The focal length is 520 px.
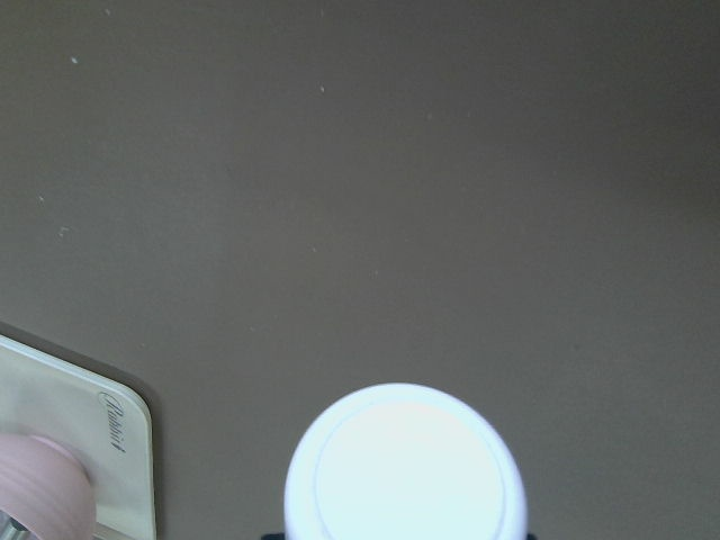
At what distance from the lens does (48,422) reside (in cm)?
54.7

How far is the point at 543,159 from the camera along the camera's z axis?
0.879ft

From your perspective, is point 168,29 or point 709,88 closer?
point 709,88

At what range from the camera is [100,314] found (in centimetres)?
43.4

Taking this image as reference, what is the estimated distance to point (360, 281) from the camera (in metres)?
0.342

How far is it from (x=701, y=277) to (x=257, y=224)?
0.259m

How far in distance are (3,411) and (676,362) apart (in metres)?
0.627

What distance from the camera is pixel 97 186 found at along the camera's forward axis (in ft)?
1.181

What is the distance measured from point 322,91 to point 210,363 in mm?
248

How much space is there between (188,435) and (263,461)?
3.03 inches

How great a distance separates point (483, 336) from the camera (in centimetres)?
33.9

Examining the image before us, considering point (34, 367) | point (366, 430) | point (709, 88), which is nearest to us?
point (366, 430)

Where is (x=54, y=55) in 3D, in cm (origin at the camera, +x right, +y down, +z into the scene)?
(-18.4, -13.1, 31.3)

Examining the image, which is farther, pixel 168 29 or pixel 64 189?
pixel 64 189

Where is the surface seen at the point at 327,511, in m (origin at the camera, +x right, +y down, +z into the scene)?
(-0.007, 0.049, 0.107)

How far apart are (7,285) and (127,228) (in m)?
0.161

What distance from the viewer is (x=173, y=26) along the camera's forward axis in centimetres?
28.3

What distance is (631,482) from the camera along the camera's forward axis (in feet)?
1.217

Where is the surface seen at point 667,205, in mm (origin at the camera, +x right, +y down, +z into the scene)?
(155, -34, 264)

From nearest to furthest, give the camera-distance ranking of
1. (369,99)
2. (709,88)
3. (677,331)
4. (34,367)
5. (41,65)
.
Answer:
(709,88), (369,99), (677,331), (41,65), (34,367)

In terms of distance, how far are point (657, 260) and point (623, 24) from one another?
123 millimetres

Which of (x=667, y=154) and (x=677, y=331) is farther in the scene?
(x=677, y=331)

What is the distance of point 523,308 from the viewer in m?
0.319
